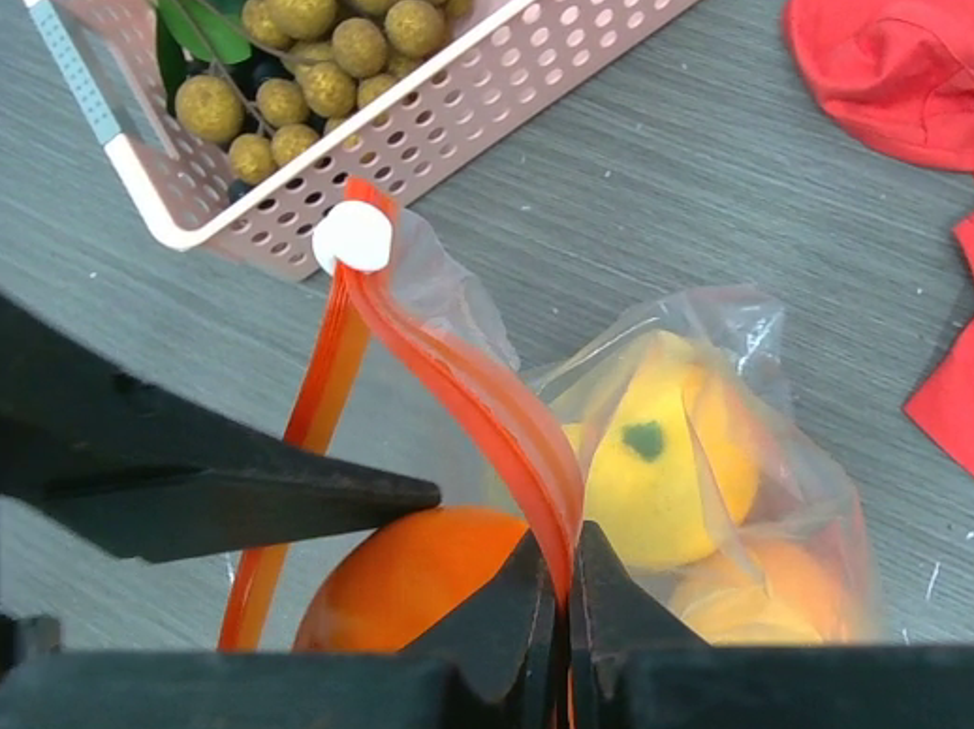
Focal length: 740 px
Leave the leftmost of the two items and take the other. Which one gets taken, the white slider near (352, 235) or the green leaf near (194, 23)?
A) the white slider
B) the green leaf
A) the white slider

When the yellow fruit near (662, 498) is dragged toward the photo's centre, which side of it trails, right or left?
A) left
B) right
B) right

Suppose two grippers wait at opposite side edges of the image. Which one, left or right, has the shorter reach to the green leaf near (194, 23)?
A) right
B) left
B) left

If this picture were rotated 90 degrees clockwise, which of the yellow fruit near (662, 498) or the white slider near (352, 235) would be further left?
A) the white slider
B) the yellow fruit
B) the yellow fruit

